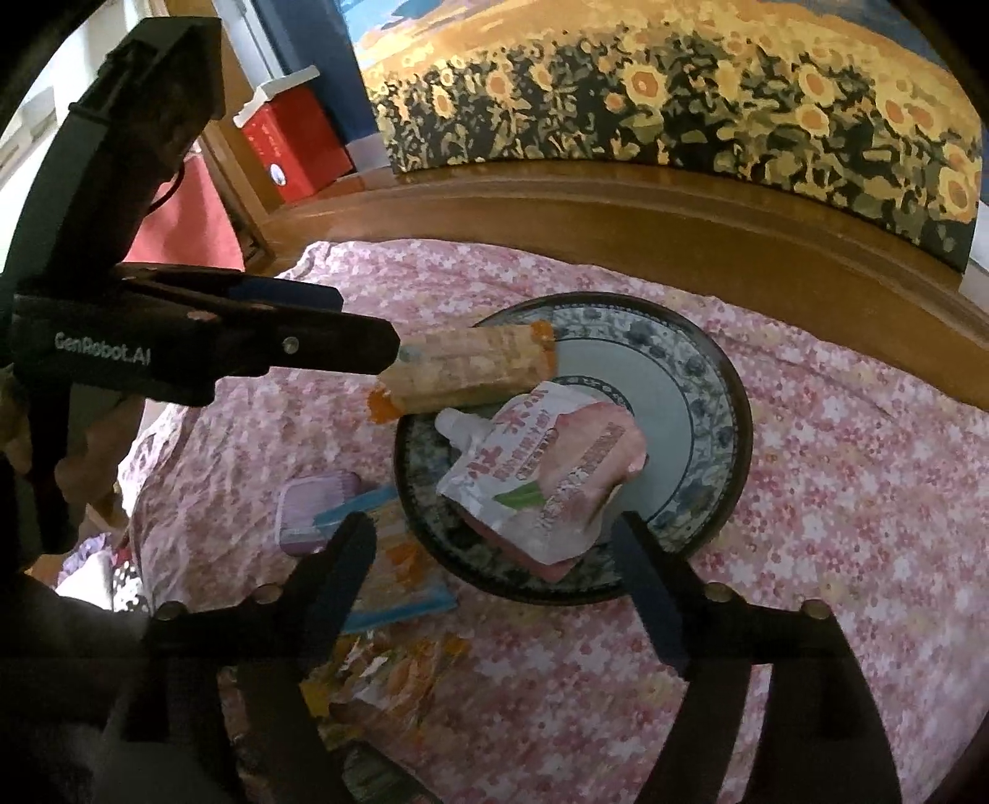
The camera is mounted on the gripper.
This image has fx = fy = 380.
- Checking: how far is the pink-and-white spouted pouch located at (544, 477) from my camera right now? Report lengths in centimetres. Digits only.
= 13.7
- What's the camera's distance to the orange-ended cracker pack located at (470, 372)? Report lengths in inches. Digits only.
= 7.6
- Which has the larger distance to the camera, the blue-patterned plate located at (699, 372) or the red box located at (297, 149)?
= red box
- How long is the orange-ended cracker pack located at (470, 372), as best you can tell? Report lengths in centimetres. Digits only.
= 9.9
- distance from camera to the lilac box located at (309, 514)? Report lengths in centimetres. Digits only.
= 17.8
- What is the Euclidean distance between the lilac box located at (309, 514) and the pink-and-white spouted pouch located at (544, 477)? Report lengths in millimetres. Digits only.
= 127
